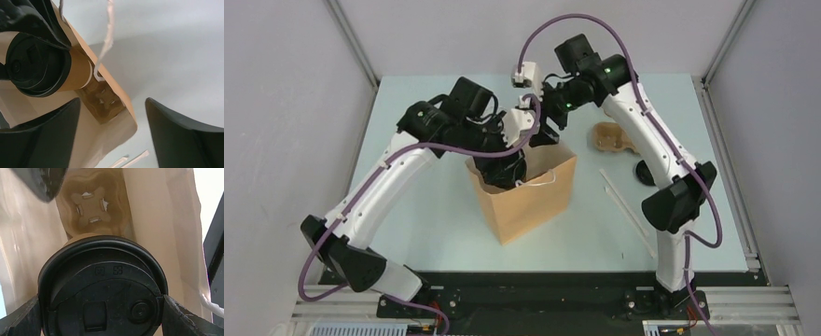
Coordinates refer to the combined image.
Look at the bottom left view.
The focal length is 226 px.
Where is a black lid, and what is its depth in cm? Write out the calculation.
Position in the image: (102, 300)
Edge pixels: (39, 299), (163, 299)
Size in the image = 163 − 39 = 124 px
Physical size ≈ 7.4 cm
Distance from the camera = focal length × physical size / size in the image = 226 × 7.4 / 124 = 13.5 cm
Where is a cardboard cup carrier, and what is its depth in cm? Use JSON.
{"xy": [93, 207], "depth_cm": 35.3}
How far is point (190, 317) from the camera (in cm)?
10.4
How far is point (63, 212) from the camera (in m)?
0.35
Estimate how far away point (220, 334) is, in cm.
8.5
